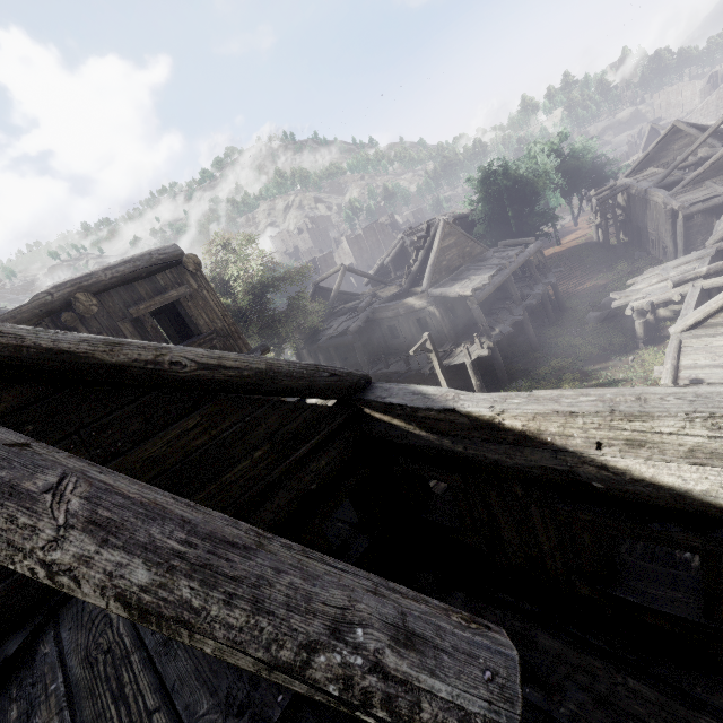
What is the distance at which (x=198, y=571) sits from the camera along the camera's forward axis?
131 cm

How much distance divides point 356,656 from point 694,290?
2012 cm

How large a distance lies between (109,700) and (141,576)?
129cm

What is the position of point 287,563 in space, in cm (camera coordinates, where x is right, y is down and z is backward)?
(-29, 78, -140)

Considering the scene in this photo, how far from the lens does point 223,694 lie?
1.63 metres

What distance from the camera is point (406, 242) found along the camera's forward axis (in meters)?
34.2

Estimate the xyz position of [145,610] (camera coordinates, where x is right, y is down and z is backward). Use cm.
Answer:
(-77, 88, -128)

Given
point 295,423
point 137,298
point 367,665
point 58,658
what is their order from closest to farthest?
point 367,665
point 58,658
point 295,423
point 137,298

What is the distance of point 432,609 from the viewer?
1.47m

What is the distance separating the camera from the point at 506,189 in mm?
32031

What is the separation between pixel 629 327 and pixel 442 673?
24583 millimetres

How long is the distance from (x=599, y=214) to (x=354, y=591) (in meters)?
45.0

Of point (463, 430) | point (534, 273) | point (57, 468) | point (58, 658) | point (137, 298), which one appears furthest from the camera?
point (534, 273)

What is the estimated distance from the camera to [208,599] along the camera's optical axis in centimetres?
128

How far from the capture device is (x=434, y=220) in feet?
126

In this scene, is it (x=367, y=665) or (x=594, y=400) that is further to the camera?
(x=594, y=400)

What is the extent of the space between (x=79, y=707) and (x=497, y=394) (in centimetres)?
366

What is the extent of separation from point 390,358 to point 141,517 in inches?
755

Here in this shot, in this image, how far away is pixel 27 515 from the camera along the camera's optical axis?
4.30 feet

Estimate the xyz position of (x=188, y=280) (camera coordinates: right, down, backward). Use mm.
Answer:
(-3931, -1831, -8195)

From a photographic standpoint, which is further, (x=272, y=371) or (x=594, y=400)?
(x=272, y=371)

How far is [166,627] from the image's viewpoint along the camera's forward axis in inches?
50.7

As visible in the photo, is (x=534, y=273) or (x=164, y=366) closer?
(x=164, y=366)
